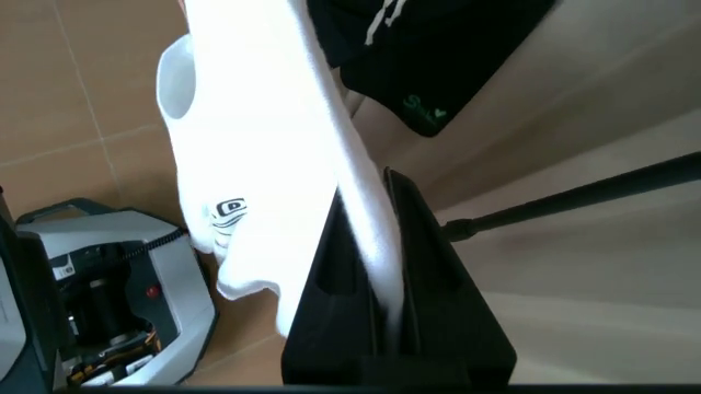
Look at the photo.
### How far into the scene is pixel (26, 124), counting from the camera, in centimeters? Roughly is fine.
101 cm

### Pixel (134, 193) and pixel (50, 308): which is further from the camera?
Pixel (134, 193)

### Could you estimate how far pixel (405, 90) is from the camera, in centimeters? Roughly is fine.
72 cm

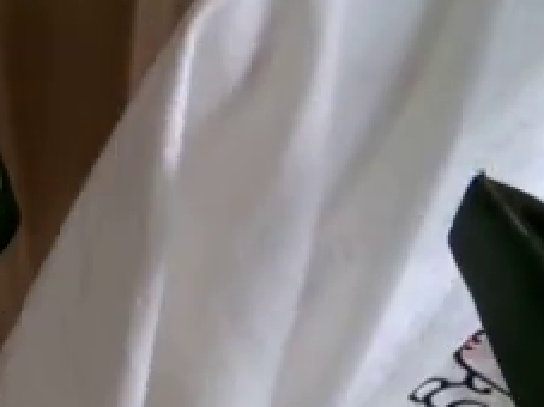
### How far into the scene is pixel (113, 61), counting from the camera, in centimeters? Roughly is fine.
80 cm

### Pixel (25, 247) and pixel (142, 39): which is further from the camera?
Pixel (25, 247)

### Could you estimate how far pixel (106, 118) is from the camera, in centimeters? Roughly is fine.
87 cm

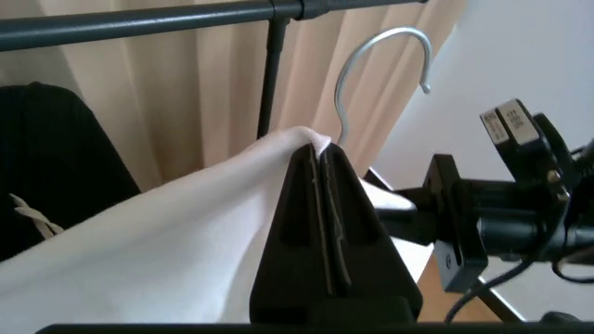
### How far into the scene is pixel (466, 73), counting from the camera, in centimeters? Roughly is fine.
112 cm

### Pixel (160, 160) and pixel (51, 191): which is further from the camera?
Pixel (160, 160)

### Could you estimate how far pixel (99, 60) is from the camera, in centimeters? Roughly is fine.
49 cm

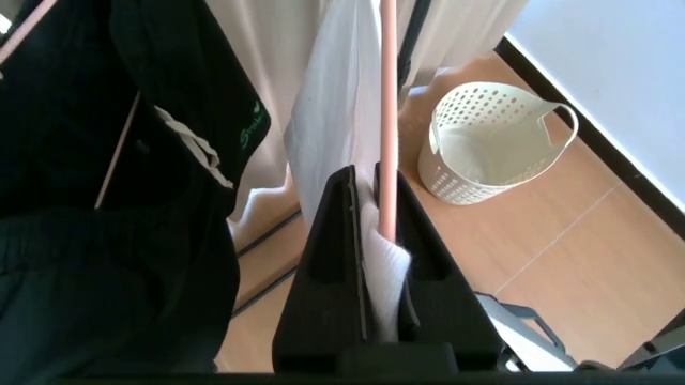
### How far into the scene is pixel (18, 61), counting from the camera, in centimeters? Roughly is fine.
22 cm

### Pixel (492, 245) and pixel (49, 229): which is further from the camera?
Pixel (492, 245)

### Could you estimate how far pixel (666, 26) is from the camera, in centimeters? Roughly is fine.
102 cm

